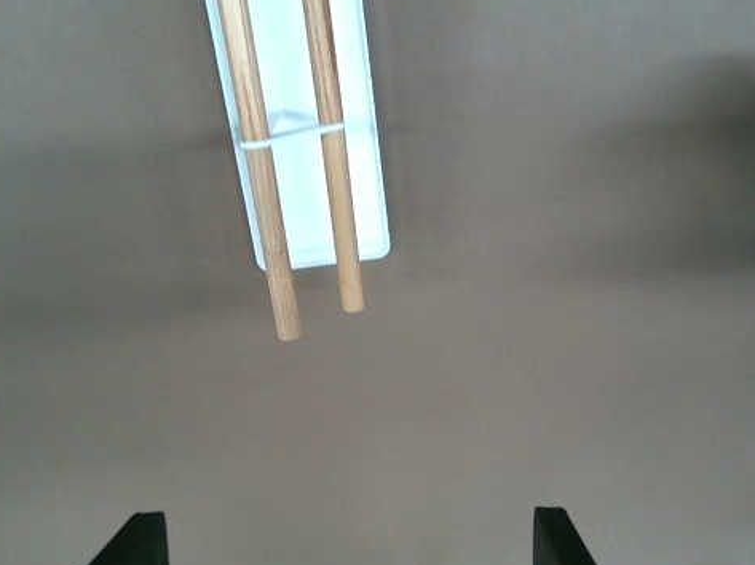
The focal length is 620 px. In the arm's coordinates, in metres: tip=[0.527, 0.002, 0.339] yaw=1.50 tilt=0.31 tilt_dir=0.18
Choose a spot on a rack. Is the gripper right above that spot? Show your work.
Rack: pixel (294, 106)
Where the gripper would land: (344, 243)
Error right in the picture ~ -0.031 m
Error up in the picture ~ 0.073 m
Picture right, in the arm's axes = (cos(yaw), sin(yaw)) = (cos(1.50), sin(1.50)) = (0.071, 0.997)
Picture up, in the arm's axes = (-sin(yaw), cos(yaw)) = (-0.997, 0.071)
Move = error right * picture right + error up * picture up = -0.031 * (0.071, 0.997) + 0.073 * (-0.997, 0.071) = (-0.075, -0.026) m
Goal = tip + move = (0.527, 0.002) + (-0.075, -0.026) = (0.452, -0.024) m
Distance to move = sqrt((-0.075)**2 + (-0.026)**2) = 0.079 m
Lined up (within 0.02 m)? 0.079 >= 0.02, so no
